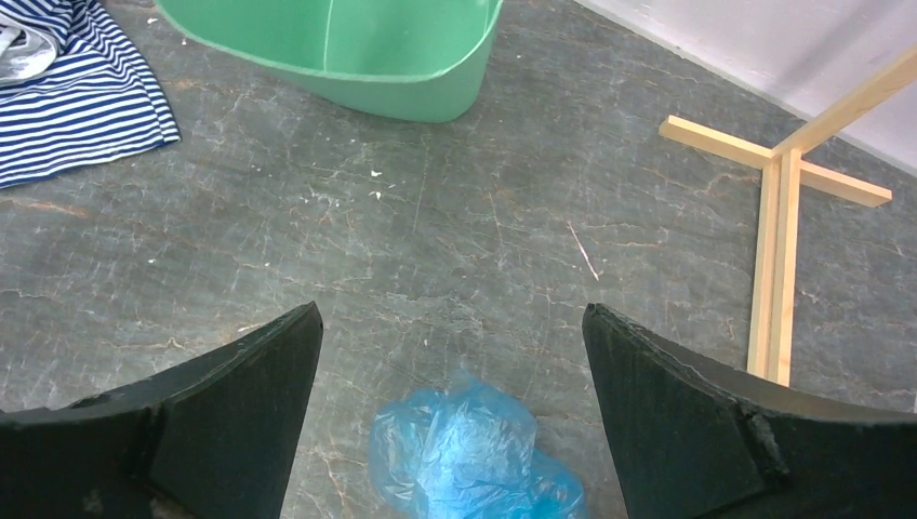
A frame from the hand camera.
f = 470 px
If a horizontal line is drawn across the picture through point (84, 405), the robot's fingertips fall above it.
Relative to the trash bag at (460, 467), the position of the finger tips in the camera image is higher.
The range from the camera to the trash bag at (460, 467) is 276 mm.
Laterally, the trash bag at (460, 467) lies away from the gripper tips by 4 mm to the right.
